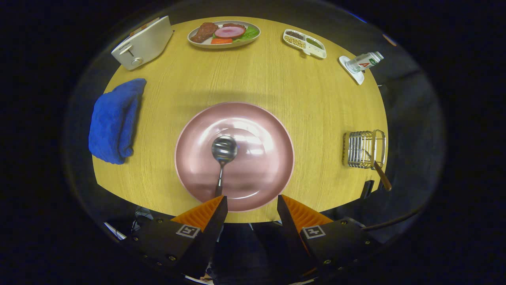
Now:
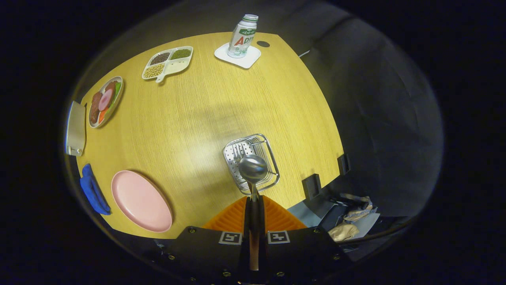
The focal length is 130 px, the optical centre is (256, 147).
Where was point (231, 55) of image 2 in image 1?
[349, 68]
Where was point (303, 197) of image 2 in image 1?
[359, 195]
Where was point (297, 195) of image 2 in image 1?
[358, 192]
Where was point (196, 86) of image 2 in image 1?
[331, 76]
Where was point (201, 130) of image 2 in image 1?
[335, 111]
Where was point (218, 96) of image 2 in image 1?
[345, 93]
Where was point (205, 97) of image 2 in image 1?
[338, 89]
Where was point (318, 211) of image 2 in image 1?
hidden
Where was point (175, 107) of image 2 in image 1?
[317, 81]
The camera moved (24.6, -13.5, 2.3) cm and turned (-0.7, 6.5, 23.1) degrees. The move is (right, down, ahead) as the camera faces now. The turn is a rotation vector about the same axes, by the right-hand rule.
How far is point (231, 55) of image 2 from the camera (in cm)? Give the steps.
Match in image 1: (349, 68)
Lens distortion: too large to triangulate
Depth ~ 30.8 cm
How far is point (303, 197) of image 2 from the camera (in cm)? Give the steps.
Match in image 1: (359, 195)
Lens distortion: too large to triangulate
Depth ~ 36.0 cm
